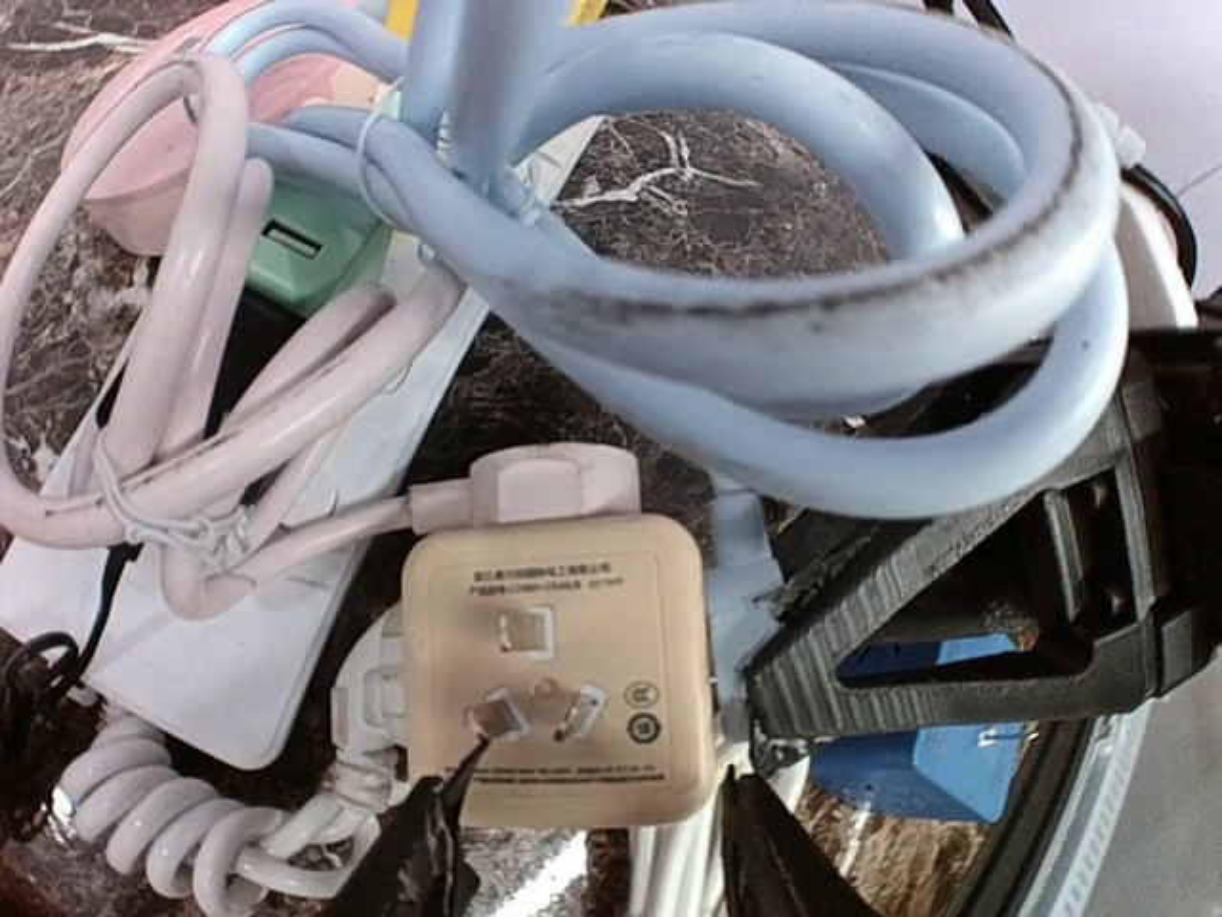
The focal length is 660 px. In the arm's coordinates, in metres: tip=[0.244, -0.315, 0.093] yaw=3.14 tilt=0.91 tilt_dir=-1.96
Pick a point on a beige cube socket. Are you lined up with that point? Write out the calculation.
Beige cube socket: at (558, 639)
Going straight down, the gripper lands at: (581, 801)
Offset right in the image ≈ -0.004 m
Offset up in the image ≈ 0.029 m
Image right, in the arm's axes = (cos(yaw), sin(yaw)) = (cos(3.14), sin(3.14)) = (-1.000, 0.002)
Image up, in the arm's axes = (-sin(yaw), cos(yaw)) = (-0.002, -1.000)
Move = offset right × image right + offset up × image up = -0.004 × (-1.000, 0.002) + 0.029 × (-0.002, -1.000) = (0.004, -0.029) m
Goal = tip + move = (0.244, -0.315) + (0.004, -0.029) = (0.248, -0.344) m
Distance to move = √(0.004² + (-0.029)²) = 0.029 m
Lined up (within 0.02 m)? 0.029 ≥ 0.02, so no
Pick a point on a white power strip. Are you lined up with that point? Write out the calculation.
White power strip: at (218, 682)
Going straight down, the gripper lands at: (581, 801)
Offset right in the image ≈ -0.066 m
Offset up in the image ≈ 0.018 m
Image right, in the arm's axes = (cos(yaw), sin(yaw)) = (cos(3.14), sin(3.14)) = (-1.000, 0.002)
Image up, in the arm's axes = (-sin(yaw), cos(yaw)) = (-0.002, -1.000)
Move = offset right × image right + offset up × image up = -0.066 × (-1.000, 0.002) + 0.018 × (-0.002, -1.000) = (0.066, -0.018) m
Goal = tip + move = (0.244, -0.315) + (0.066, -0.018) = (0.310, -0.333) m
Distance to move = √(0.066² + (-0.018)²) = 0.068 m
Lined up (within 0.02 m)? 0.068 ≥ 0.02, so no
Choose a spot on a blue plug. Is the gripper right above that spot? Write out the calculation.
Blue plug: at (948, 772)
Going straight down, the gripper lands at: (581, 801)
Offset right in the image ≈ 0.118 m
Offset up in the image ≈ -0.009 m, after correcting for the viewing angle (in raw pixels, the point is above the landing spot)
Image right, in the arm's axes = (cos(yaw), sin(yaw)) = (cos(3.14), sin(3.14)) = (-1.000, 0.002)
Image up, in the arm's axes = (-sin(yaw), cos(yaw)) = (-0.002, -1.000)
Move = offset right × image right + offset up × image up = 0.118 × (-1.000, 0.002) + (-0.009) × (-0.002, -1.000) = (-0.118, 0.009) m
Goal = tip + move = (0.244, -0.315) + (-0.118, 0.009) = (0.126, -0.306) m
Distance to move = √((-0.118)² + 0.009²) = 0.118 m
Lined up (within 0.02 m)? 0.118 ≥ 0.02, so no
